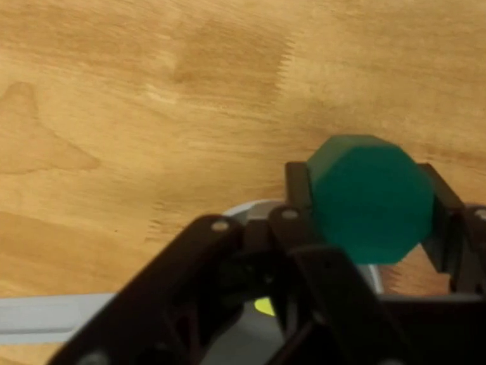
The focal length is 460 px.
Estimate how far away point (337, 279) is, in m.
0.092
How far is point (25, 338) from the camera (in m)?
0.193
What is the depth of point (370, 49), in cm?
24.5
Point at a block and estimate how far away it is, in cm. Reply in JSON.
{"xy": [372, 206], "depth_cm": 14.0}
